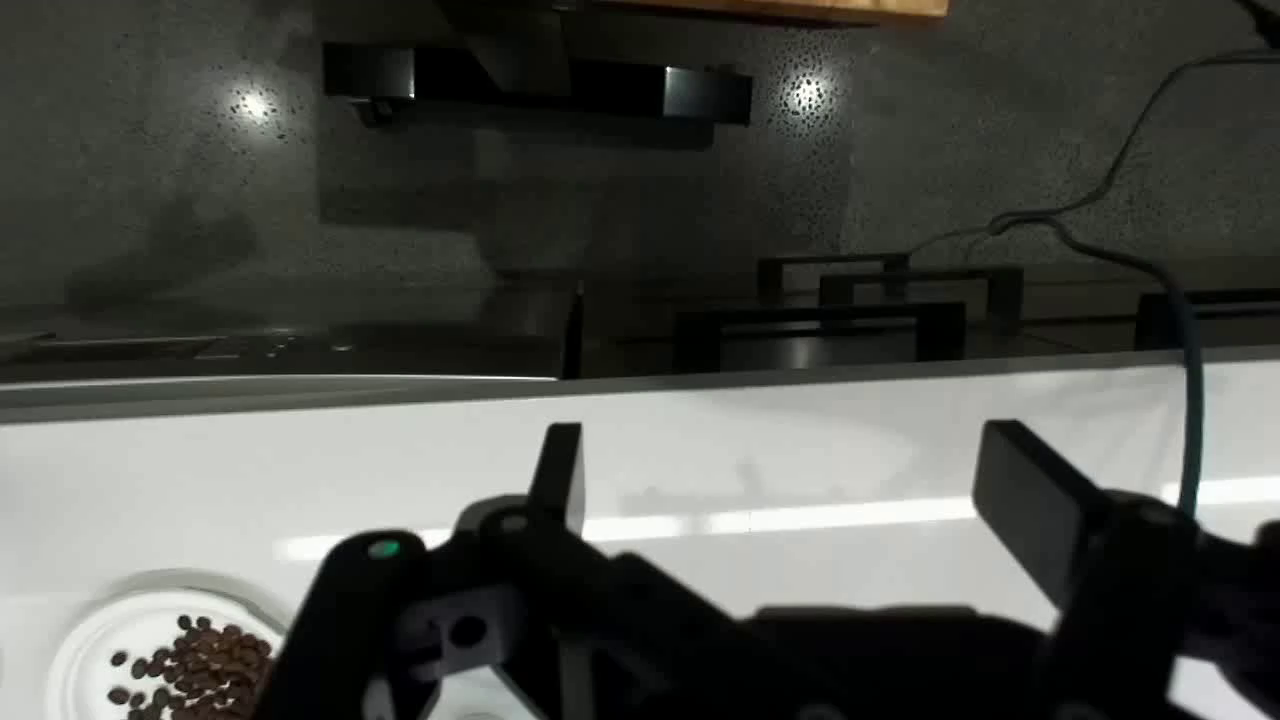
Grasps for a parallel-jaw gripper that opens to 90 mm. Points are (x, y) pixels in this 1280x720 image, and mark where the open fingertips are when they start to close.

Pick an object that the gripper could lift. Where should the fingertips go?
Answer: [[1129, 410], [1206, 431]]

